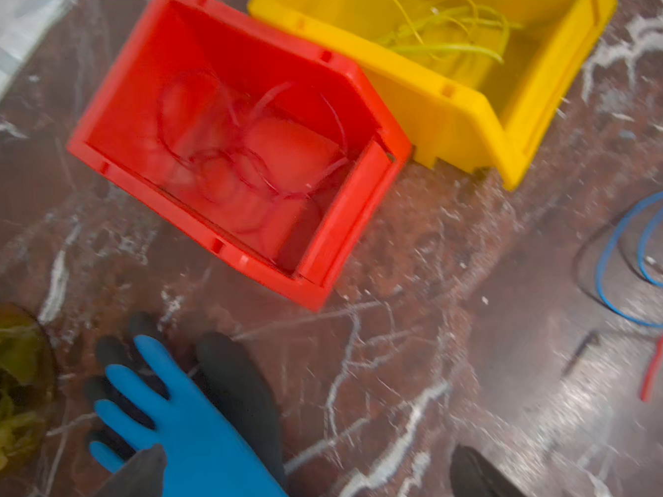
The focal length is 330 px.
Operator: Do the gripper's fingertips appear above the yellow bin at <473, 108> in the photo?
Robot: nope
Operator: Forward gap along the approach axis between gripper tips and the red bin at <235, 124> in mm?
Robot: 233 mm
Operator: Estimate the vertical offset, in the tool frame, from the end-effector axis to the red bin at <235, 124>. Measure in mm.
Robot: 69 mm up
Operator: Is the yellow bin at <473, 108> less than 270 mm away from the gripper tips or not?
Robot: yep
